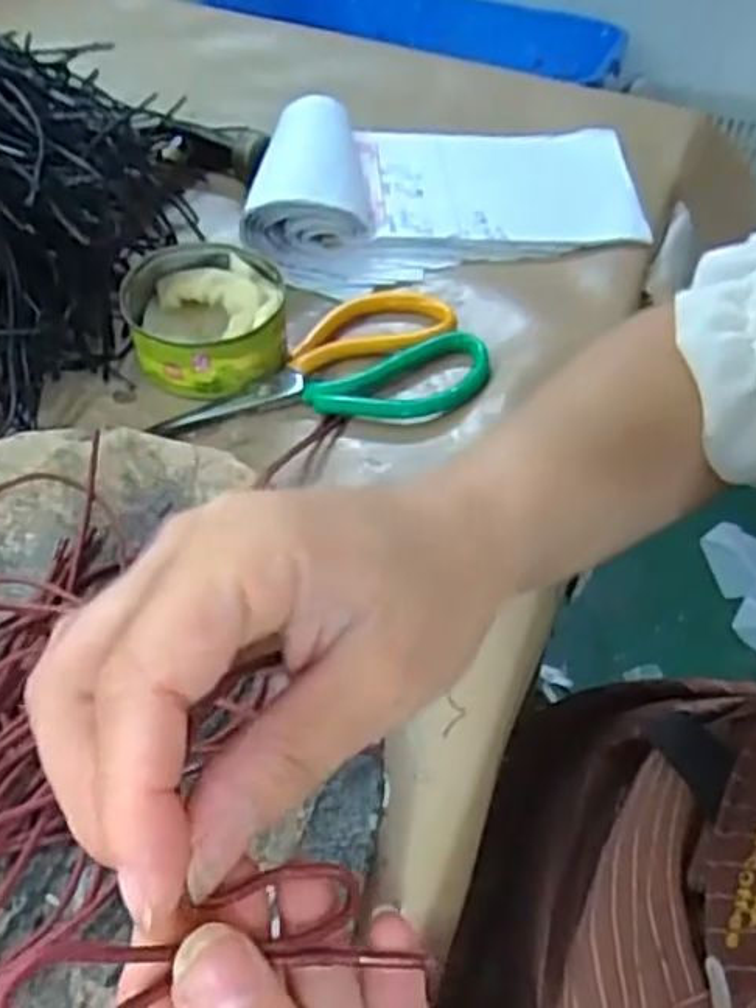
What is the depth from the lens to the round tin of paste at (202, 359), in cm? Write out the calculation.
Edges: (122, 314), (286, 315)
Physical size across the view ≈ 8.7 cm
Size in pixels = √((286 - 122)² + (315 - 314)²) = 164 px
Focal length ≈ 920 px
Distance from the camera = focal length · physical size / size in pixels = 920 · 8.7 / 164 = 48.8 cm
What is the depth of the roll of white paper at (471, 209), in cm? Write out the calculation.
Edges: (248, 187), (653, 238)
Physical size across the view ≈ 25.9 cm
Size in pixels = √((653 - 248)² + (238 - 187)²) = 408 px
Distance from the camera = focal length · physical size / size in pixels = 920 · 25.9 / 408 = 58.4 cm
